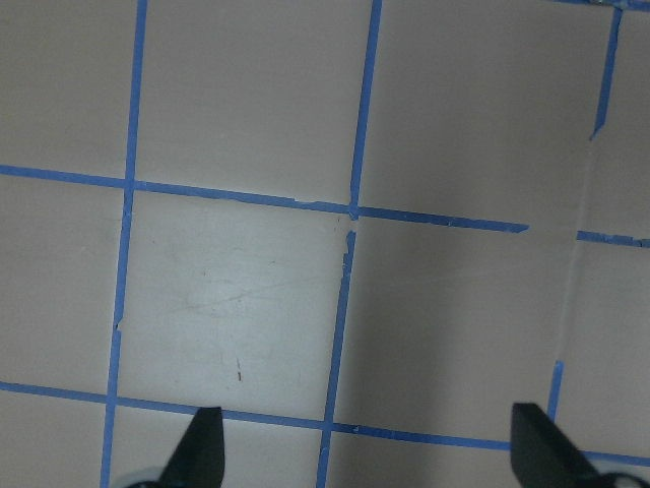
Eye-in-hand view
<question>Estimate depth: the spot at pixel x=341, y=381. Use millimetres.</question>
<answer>514 mm.</answer>
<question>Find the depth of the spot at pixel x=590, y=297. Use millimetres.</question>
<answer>501 mm.</answer>
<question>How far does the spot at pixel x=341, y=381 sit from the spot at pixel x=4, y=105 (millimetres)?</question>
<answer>462 mm.</answer>
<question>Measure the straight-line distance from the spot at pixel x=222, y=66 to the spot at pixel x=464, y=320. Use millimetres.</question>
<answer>368 mm.</answer>
